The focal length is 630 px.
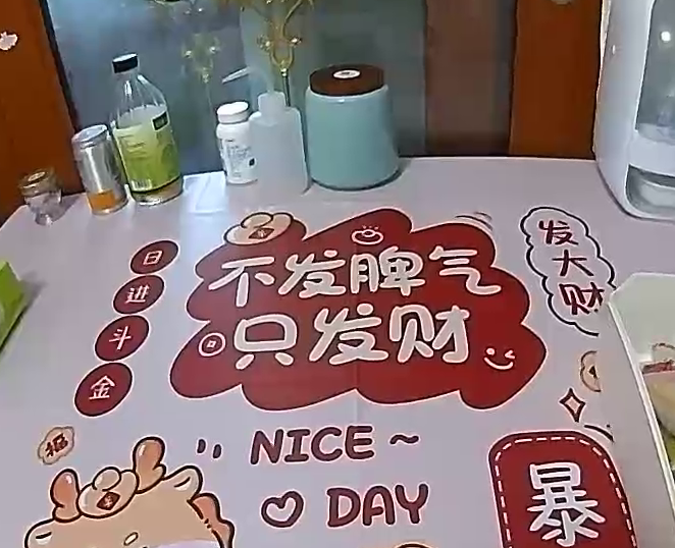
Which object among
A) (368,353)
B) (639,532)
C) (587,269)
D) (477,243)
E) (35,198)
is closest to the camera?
(639,532)

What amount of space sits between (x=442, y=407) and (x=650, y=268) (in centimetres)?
29.3

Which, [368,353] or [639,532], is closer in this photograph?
[639,532]

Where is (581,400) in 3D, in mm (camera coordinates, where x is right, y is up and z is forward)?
(187, -92, 449)

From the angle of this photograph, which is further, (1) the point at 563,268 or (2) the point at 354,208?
(2) the point at 354,208

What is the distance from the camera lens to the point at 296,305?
574 mm

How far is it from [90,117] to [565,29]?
618 mm

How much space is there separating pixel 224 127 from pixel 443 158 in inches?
10.80

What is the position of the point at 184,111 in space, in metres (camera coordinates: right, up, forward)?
(-0.203, 0.224, 0.807)

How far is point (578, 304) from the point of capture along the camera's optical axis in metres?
0.544

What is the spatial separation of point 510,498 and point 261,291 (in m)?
0.309

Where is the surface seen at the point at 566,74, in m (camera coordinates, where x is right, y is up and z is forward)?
(0.279, 0.268, 0.741)

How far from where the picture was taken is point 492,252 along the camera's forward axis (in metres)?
0.616

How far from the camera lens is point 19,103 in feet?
2.541

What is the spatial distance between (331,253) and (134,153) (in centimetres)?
28.5

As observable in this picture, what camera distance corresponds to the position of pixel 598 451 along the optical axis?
0.409 meters

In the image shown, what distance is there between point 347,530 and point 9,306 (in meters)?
0.436

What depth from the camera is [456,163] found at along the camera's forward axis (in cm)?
78.5

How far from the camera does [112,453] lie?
0.452m

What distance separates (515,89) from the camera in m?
0.768

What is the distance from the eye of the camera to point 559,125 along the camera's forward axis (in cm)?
78.2

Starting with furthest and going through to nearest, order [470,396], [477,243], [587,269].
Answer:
[477,243], [587,269], [470,396]

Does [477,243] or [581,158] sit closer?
[477,243]
